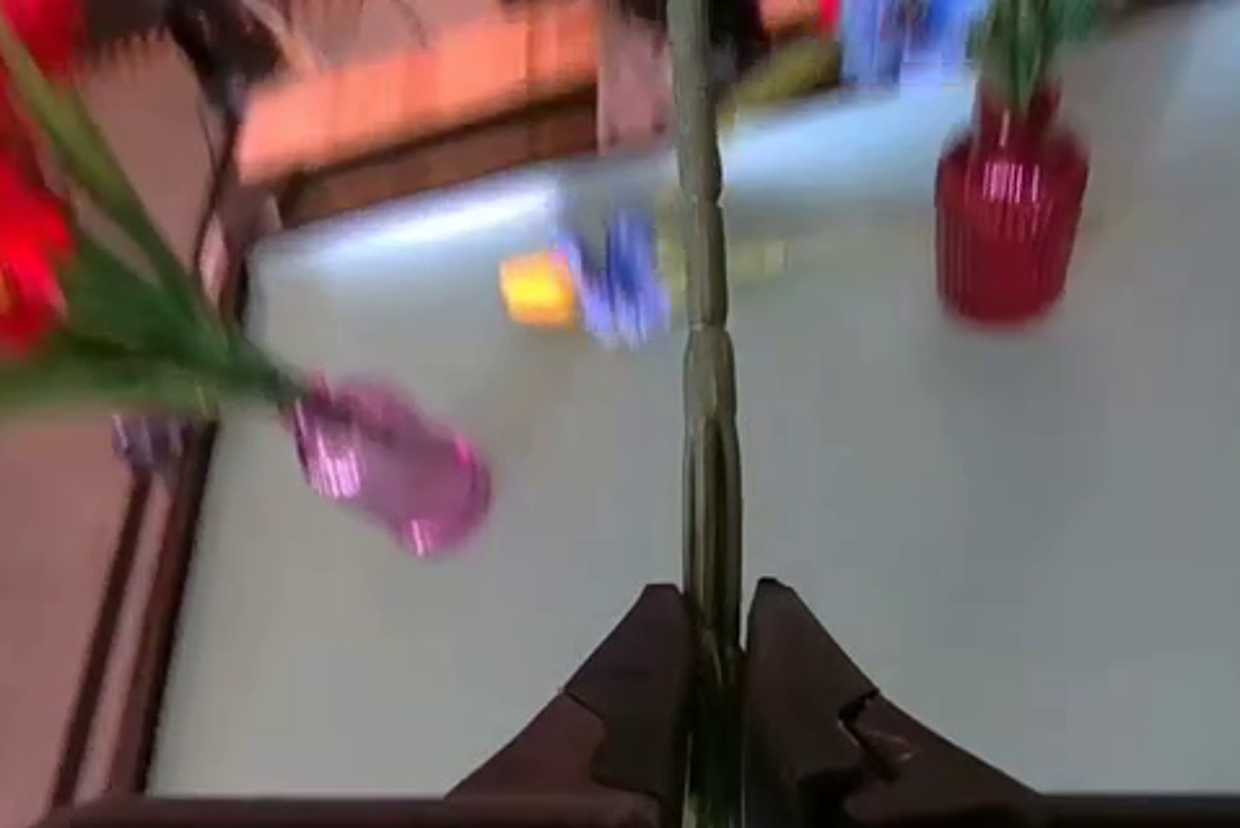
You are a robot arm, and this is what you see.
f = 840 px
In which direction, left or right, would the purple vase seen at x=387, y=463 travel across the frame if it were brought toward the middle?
right
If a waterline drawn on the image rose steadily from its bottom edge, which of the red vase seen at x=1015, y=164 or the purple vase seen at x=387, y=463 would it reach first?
the purple vase
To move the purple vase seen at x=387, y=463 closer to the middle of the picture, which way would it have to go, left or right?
right
